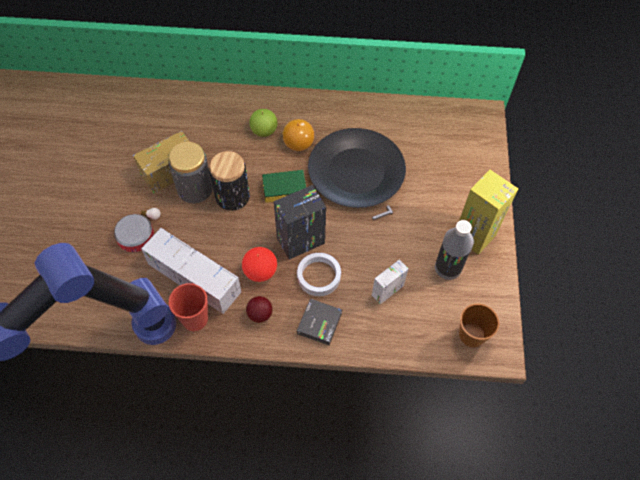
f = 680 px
Give me the depth of the jar at x=229, y=180. I need it in cm.
149cm.
Q: distance between the jar at x=229, y=180 and the box at x=192, y=269? I need it in cm.
21cm.
The spot at x=235, y=167 and the spot at x=524, y=259: which is further from the camera?
The spot at x=524, y=259.
Check whether the spot at x=210, y=121 lies at a greater depth than the box at x=192, y=269. Answer yes or no.
Yes.
what depth is the spot at x=67, y=267 at
I need it in cm.
108cm.
How much extra distance from the camera does the spot at x=400, y=154 have compared with the spot at x=410, y=346? I need it in cm.
22cm.
